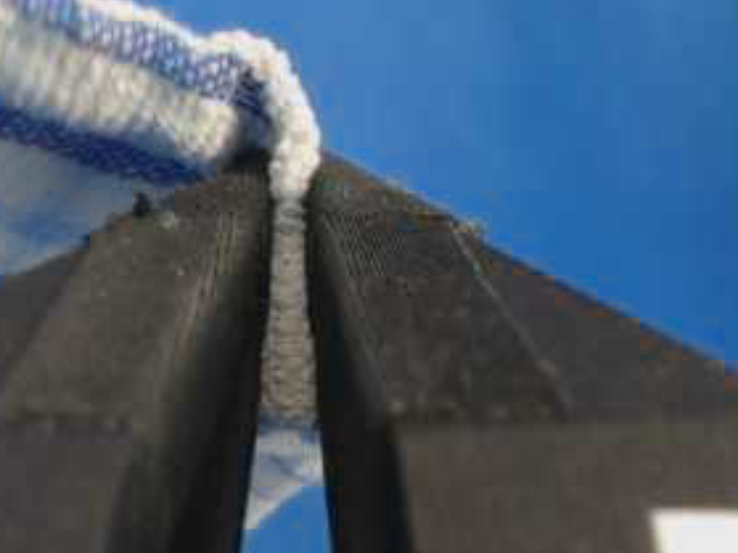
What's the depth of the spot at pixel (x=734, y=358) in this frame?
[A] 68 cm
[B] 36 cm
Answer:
[B] 36 cm
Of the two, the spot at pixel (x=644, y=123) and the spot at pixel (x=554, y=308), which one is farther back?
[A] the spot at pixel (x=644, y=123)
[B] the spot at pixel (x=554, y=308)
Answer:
[A] the spot at pixel (x=644, y=123)
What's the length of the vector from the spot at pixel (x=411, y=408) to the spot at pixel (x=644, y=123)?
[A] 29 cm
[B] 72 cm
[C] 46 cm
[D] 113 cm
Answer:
[A] 29 cm
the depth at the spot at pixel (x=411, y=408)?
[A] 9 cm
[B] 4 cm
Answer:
[A] 9 cm
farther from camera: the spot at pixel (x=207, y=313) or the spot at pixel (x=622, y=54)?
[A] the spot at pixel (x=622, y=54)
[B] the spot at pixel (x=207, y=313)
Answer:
[A] the spot at pixel (x=622, y=54)
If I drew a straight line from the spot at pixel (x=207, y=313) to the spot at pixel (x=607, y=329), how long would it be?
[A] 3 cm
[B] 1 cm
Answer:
[A] 3 cm
